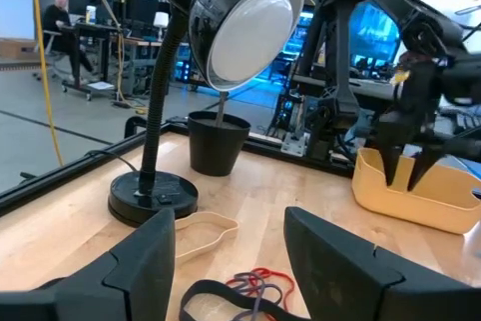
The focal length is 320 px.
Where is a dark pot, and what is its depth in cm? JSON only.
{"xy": [217, 142], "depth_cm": 56.5}
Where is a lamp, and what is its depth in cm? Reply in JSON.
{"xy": [237, 13], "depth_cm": 28.1}
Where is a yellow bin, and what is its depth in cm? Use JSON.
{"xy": [440, 206], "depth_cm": 52.6}
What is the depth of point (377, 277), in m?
0.061
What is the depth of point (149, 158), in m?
0.467
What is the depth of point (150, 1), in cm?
439.0
